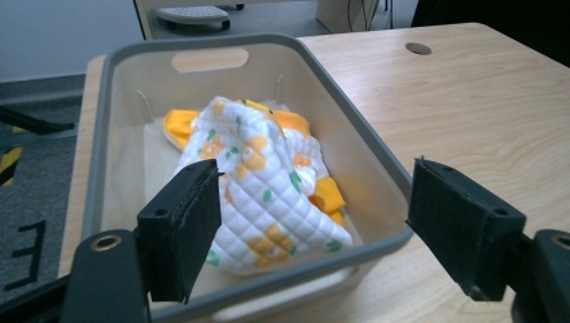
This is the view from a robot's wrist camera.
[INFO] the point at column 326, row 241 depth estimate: 19 cm
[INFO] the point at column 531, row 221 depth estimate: 29 cm
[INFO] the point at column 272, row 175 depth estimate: 18 cm
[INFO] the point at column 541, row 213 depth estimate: 30 cm
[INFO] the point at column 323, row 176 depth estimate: 27 cm
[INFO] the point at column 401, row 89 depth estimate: 44 cm
